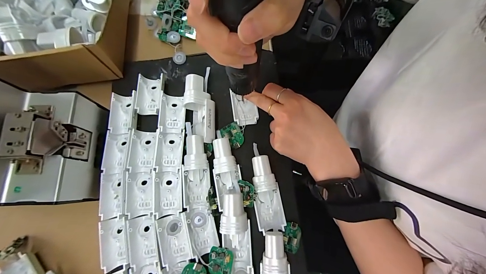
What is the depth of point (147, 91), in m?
0.29
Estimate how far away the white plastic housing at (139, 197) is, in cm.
27.0
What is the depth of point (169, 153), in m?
0.27
